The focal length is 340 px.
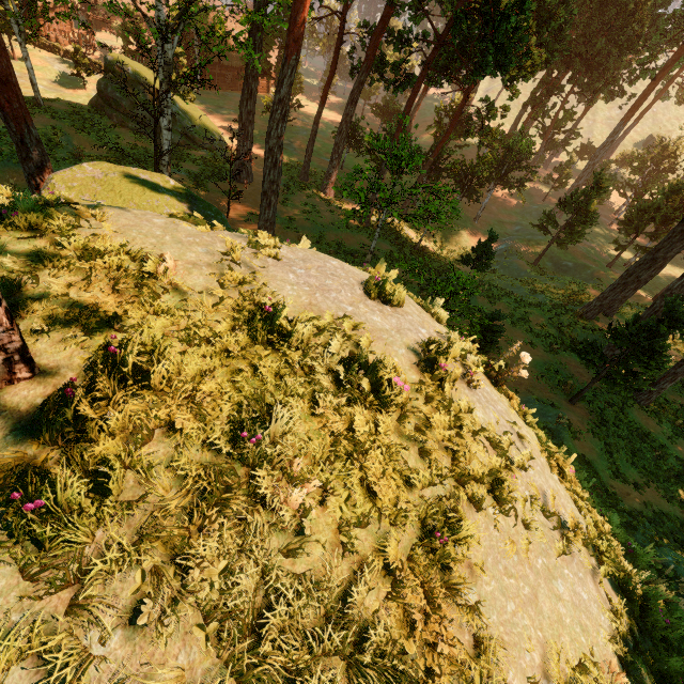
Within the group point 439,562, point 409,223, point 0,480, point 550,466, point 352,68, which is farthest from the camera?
point 409,223

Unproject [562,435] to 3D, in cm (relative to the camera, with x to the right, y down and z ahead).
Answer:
(942, 399, 1460)

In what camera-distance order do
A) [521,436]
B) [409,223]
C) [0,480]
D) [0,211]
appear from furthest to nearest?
[409,223]
[521,436]
[0,211]
[0,480]

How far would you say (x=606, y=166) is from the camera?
4725 centimetres

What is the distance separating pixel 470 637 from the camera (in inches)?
104

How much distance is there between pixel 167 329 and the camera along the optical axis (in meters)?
3.28

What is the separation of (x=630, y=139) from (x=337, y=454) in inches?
3825

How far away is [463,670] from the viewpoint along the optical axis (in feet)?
8.05

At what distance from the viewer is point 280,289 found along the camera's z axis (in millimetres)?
4402

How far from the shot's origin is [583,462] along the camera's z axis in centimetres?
1370

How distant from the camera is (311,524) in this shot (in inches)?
103

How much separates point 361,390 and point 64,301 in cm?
297

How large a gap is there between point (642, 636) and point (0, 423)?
694 centimetres

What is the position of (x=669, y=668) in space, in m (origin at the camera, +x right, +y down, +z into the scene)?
(3.80, 3.78, 3.96)

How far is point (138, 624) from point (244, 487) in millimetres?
904

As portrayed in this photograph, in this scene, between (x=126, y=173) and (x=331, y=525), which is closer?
(x=331, y=525)

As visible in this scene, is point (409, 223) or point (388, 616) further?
point (409, 223)

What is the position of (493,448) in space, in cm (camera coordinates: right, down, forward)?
(183, 129, 413)

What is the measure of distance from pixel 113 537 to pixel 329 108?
72.4 m

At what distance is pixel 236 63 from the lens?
4734cm

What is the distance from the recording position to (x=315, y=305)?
14.5 ft

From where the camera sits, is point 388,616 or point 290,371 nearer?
point 388,616

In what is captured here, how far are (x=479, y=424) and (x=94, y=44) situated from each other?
212 feet
